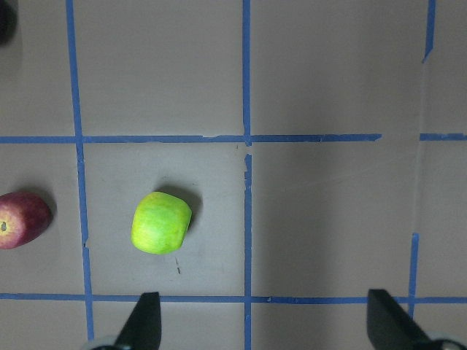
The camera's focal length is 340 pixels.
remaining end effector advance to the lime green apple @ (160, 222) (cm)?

25.1

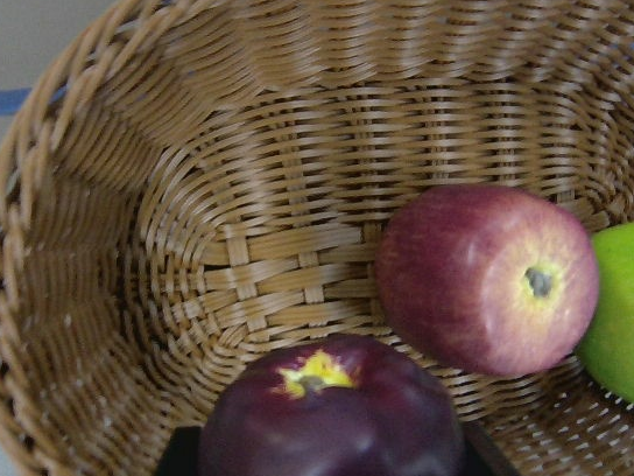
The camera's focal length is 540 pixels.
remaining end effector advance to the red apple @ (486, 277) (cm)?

2.8

